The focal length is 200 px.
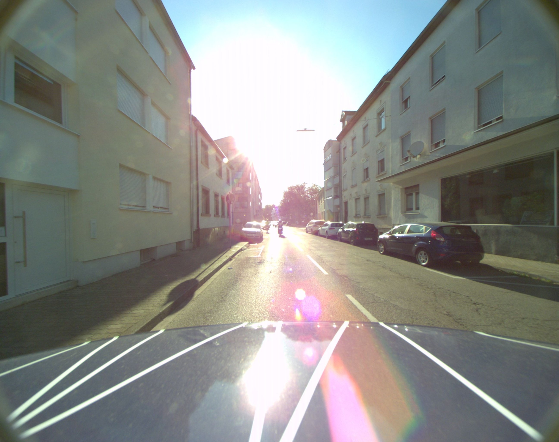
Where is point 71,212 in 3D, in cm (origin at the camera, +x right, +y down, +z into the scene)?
(-466, -23, 438)

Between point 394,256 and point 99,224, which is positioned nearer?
point 99,224

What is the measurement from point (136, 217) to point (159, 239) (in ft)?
5.00

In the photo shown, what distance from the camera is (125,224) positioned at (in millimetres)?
5784

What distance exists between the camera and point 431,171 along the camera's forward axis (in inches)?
362

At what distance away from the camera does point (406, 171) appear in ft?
40.2

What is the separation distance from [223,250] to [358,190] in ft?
47.2

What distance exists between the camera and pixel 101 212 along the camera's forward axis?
5.01 metres

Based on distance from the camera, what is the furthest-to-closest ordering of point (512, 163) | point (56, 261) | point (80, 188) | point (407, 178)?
1. point (407, 178)
2. point (512, 163)
3. point (80, 188)
4. point (56, 261)

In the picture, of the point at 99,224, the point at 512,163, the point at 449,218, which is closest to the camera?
the point at 99,224

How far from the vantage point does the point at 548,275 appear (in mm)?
5757

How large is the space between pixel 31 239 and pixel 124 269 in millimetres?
2301

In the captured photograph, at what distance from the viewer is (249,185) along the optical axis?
37.1m

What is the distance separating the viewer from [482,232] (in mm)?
7941

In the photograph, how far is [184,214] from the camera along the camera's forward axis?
31.6 ft

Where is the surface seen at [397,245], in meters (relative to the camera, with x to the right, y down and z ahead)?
(4.49, 0.86, 7.52)

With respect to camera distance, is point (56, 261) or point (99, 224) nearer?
point (56, 261)

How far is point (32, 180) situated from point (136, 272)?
11.5ft

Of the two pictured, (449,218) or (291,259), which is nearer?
(291,259)

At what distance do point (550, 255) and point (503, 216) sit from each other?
213 cm

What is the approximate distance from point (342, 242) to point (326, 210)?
14.8m

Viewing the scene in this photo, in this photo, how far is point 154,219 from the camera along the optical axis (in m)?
7.21

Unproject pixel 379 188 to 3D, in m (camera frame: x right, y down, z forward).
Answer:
(7.78, -2.74, 15.42)
